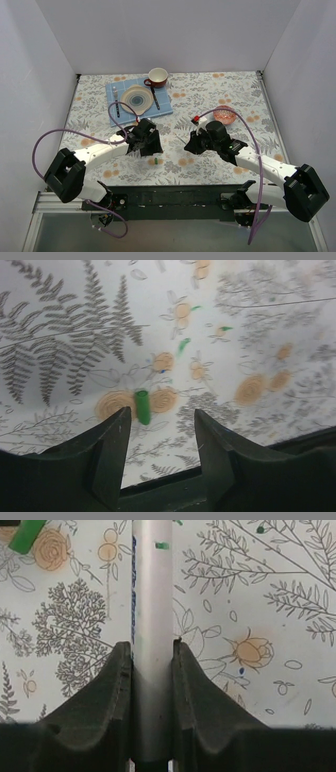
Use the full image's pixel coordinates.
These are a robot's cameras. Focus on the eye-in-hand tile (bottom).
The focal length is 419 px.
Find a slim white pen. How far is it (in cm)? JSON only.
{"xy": [145, 541], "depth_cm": 12.9}
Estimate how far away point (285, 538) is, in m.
0.217
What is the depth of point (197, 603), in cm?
23.3
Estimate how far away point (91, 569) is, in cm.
26.0
